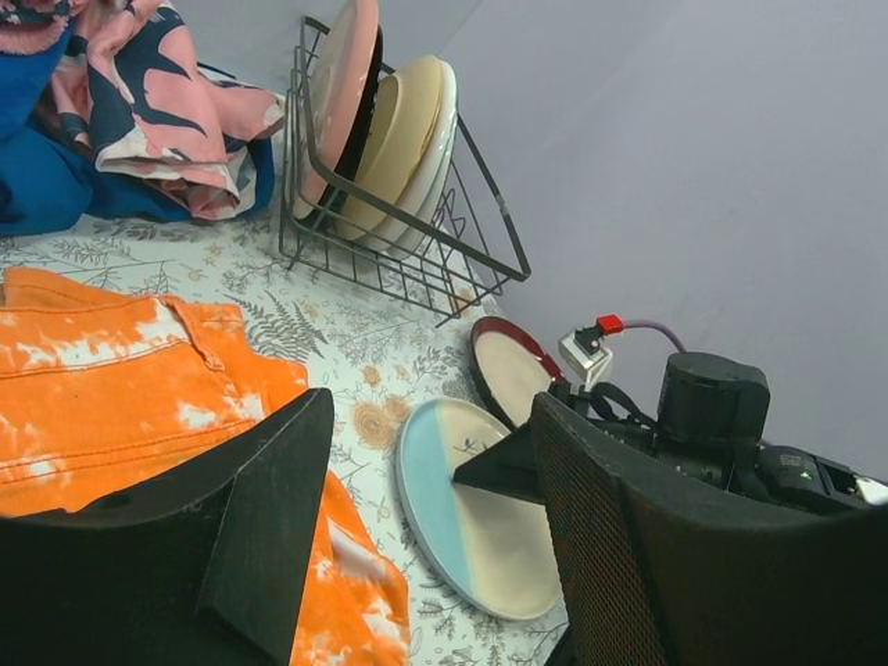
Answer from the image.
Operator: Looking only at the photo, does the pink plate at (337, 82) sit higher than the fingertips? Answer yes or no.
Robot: yes
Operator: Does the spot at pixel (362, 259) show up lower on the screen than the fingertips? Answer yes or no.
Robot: no
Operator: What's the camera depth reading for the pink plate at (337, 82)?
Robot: about 0.432 meters
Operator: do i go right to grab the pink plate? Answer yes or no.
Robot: no
